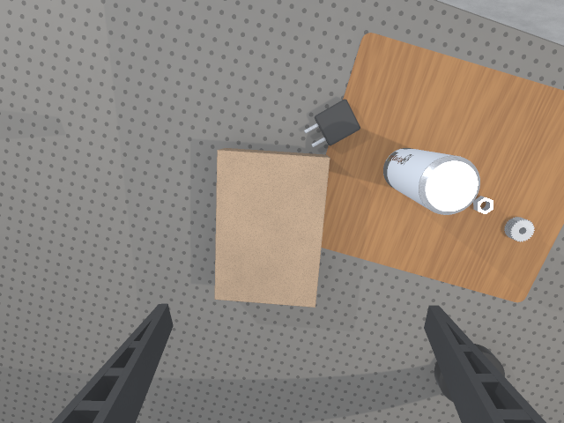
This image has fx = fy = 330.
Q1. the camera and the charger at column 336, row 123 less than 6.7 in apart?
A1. No

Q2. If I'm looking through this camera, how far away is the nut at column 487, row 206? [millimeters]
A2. The depth is 424 mm.

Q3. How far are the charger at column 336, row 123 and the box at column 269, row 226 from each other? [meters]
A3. That's roughly 0.146 m.

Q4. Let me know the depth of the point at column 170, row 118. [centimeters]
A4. 42.0 cm.

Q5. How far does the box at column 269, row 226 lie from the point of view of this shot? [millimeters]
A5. Estimated at 398 mm.

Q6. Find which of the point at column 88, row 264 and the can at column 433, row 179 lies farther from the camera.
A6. The more distant is the point at column 88, row 264.

